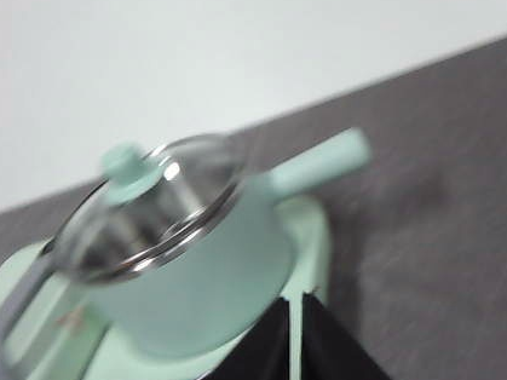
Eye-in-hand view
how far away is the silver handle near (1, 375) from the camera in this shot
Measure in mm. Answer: 377 millimeters
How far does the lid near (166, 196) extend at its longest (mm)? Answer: 154 millimeters
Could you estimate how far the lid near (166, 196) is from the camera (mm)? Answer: 406 millimeters
